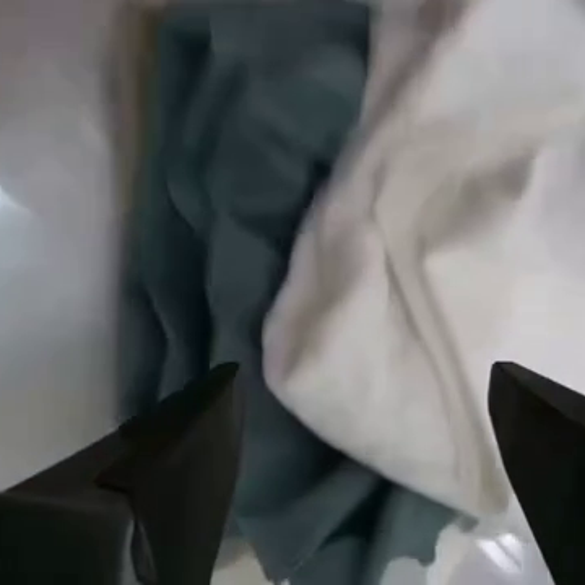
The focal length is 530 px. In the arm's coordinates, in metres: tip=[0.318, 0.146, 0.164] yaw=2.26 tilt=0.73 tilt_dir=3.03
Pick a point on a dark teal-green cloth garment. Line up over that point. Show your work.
Dark teal-green cloth garment: pixel (189, 314)
Going straight down, the gripper lands at: (150, 377)
Offset right in the image ≈ 0.008 m
Offset up in the image ≈ 0.028 m
Image right, in the arm's axes = (cos(yaw), sin(yaw)) = (cos(2.26), sin(2.26)) = (-0.636, 0.772)
Image up, in the arm's axes = (-sin(yaw), cos(yaw)) = (-0.772, -0.636)
Move = offset right · image right + offset up · image up = 0.008 · (-0.636, 0.772) + 0.028 · (-0.772, -0.636) = (-0.027, -0.012) m
Target = tip + move = (0.318, 0.146) + (-0.027, -0.012) = (0.291, 0.134) m
Length of the move = √((-0.027)² + (-0.012)²) = 0.030 m
Lined up before moving (within 0.02 m)? 0.030 ≥ 0.02, so no
